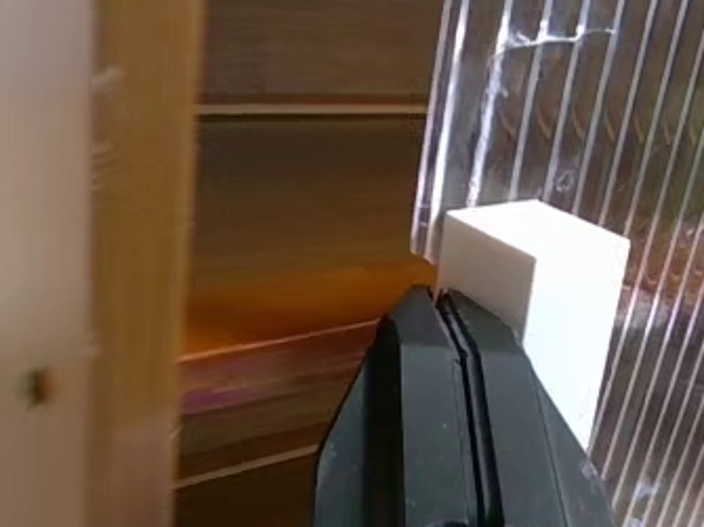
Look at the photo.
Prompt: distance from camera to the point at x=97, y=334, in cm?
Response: 8.6 cm.

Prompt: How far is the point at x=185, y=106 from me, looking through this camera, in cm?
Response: 8.1 cm.

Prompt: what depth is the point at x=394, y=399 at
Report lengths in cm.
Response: 8.0 cm.

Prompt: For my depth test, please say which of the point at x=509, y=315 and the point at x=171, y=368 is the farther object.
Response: The point at x=509, y=315.

